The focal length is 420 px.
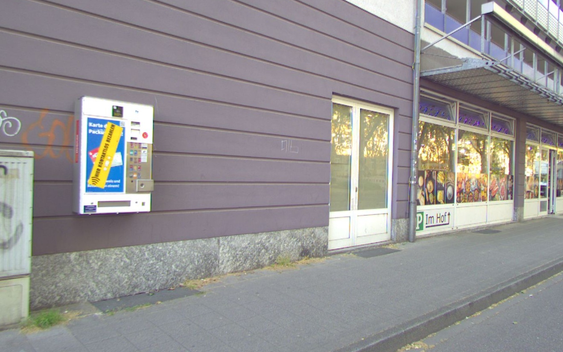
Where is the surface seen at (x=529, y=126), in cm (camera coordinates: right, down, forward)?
(807, -156, 1378)

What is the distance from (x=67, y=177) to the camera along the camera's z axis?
3942mm

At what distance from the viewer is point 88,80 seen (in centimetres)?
408

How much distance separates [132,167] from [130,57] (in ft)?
3.67

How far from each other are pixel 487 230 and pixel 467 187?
1.14 metres

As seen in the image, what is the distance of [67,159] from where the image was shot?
3941 mm

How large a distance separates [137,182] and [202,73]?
1.55 m

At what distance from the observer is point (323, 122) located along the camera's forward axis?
6.38 meters

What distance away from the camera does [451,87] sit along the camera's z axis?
929 centimetres

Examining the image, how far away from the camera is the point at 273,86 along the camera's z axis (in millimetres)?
5703

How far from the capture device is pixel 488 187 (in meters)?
11.1

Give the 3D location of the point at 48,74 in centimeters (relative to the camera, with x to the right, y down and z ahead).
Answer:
(-211, -88, 382)

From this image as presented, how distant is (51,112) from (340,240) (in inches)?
181

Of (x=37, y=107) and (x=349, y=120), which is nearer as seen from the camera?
(x=37, y=107)

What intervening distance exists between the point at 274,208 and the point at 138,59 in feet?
8.21

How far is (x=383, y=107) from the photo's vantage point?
771 centimetres

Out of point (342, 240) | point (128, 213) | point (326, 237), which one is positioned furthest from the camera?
point (342, 240)

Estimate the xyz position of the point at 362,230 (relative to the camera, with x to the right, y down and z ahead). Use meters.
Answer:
(1.40, 0.91, 7.37)

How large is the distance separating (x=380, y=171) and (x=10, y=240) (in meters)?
5.97

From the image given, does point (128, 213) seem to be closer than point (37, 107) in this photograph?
No

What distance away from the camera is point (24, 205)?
11.2 ft

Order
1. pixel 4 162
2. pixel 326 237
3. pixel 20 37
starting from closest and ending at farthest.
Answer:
pixel 4 162 → pixel 20 37 → pixel 326 237

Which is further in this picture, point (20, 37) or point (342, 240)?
point (342, 240)
